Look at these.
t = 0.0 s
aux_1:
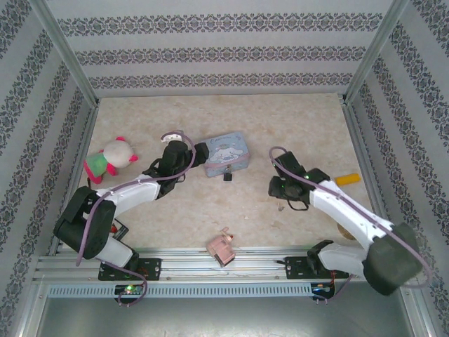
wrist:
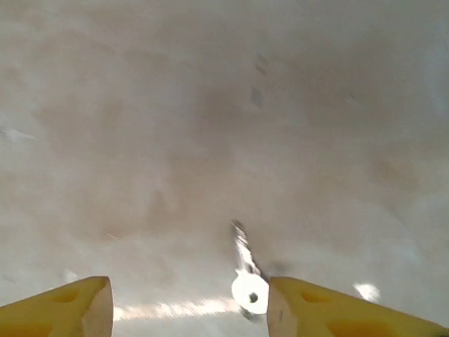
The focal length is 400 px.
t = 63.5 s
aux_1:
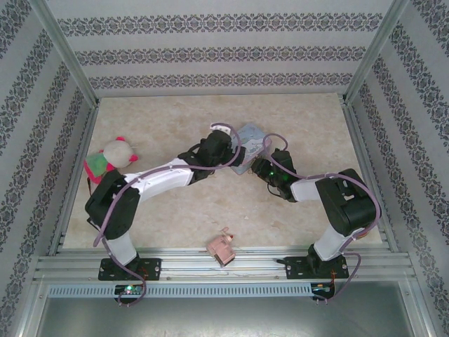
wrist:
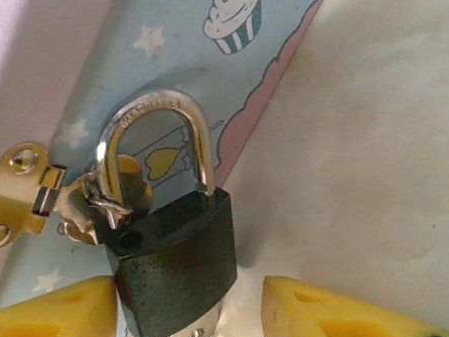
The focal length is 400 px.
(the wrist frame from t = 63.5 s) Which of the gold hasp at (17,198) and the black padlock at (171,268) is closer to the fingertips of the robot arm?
black padlock
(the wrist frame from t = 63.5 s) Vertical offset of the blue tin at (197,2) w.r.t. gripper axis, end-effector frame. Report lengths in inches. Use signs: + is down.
-2.5
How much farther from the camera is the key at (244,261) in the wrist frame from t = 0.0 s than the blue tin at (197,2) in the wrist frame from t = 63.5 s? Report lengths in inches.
3.8
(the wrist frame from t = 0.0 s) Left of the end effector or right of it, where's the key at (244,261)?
right
